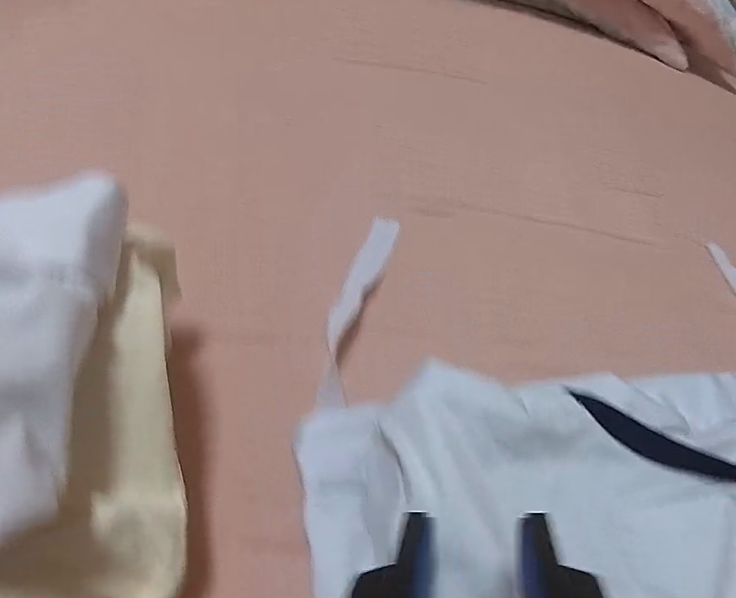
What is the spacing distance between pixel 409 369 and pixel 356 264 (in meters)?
0.07

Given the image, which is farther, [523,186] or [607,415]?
[523,186]

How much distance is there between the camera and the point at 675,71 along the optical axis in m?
0.55

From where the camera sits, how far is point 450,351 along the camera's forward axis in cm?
22.6

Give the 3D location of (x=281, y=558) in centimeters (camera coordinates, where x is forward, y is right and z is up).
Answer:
(16.4, -3.4, -8.9)

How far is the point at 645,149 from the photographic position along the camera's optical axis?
377 mm

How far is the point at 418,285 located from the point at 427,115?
0.17m

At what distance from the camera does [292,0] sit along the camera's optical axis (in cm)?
50.9

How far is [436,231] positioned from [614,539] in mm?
179

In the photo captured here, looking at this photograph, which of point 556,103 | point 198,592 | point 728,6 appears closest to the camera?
point 198,592

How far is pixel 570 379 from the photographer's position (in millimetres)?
220

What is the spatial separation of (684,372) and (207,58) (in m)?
0.43

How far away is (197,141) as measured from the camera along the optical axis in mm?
315

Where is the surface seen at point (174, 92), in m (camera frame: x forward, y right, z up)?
(0.358, -0.154, 0.162)

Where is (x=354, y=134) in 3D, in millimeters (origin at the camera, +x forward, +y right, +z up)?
(330, -12, 109)

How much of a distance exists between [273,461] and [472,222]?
17.1 centimetres

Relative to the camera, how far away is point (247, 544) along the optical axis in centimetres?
16.6

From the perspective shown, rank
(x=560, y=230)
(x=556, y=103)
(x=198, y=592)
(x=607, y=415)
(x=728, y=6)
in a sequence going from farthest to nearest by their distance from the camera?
1. (x=728, y=6)
2. (x=556, y=103)
3. (x=560, y=230)
4. (x=607, y=415)
5. (x=198, y=592)

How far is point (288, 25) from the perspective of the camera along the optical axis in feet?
1.50

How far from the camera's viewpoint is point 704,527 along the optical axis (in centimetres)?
16.3

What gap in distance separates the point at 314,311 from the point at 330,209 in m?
0.07

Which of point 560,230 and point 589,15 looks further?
point 589,15

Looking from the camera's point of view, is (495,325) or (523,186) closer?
(495,325)
